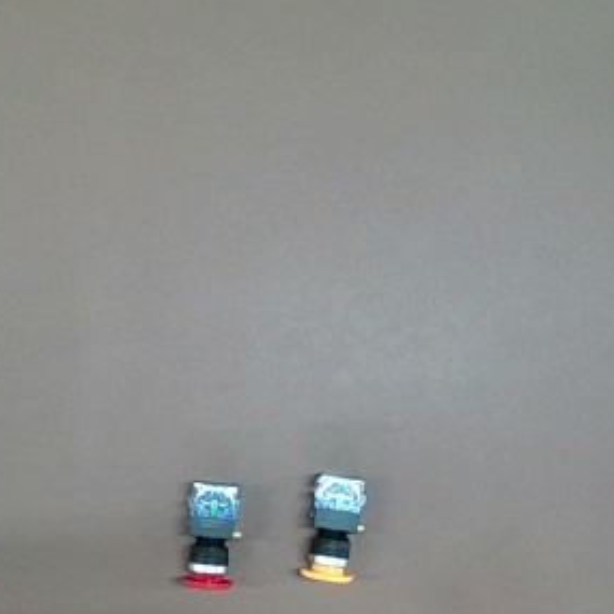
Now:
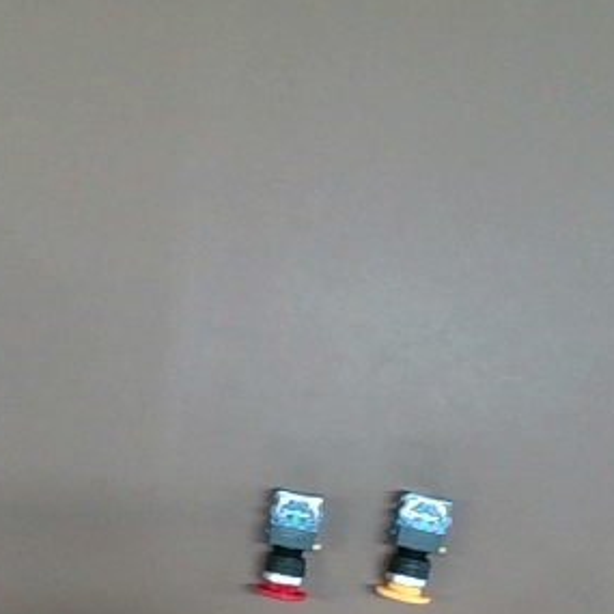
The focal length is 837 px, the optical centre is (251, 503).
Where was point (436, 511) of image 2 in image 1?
[350, 490]
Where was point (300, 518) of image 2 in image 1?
[218, 507]
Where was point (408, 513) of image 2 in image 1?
[323, 495]
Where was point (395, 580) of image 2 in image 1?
[317, 561]
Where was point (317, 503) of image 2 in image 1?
[233, 491]
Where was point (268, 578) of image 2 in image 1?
[193, 569]
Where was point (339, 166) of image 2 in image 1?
[228, 164]
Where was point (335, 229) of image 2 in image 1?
[229, 225]
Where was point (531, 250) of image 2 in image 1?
[422, 230]
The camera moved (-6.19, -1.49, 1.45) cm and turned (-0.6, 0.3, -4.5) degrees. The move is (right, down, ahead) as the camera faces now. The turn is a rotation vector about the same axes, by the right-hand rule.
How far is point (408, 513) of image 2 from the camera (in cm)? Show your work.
In image 1: (323, 495)
Lens distortion: small
Corrected for the turn = (323, 495) rotated by (0.6, -0.3, 4.5) degrees = (319, 492)
Disparity in x = 319 - 408 = -89 px
Pixels from centre = 319 - 251 = 68 px
Depth = (focal length * move right - pixels from centre * move ahead) / disparity = (837 * (-6.19) - 68 * 1.45) / (-89) = (-5181.03 - 98.6) / (-89) = -5279.63 / (-89) = 59.3 cm
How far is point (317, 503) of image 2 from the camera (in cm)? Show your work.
In image 1: (233, 491)
Lens distortion: small
Corrected for the turn = (233, 491) rotated by (0.6, -0.3, 4.5) degrees = (230, 481)
Disparity in x = 230 - 317 = -87 px
Pixels from centre = 230 - 251 = -21 px
Depth = (focal length * move right - pixels from centre * move ahead) / disparity = (837 * (-6.19) - (-21) * 1.45) / (-87) = (-5181.03 - (-30.45)) / (-87) = -5150.58 / (-87) = 59.2 cm
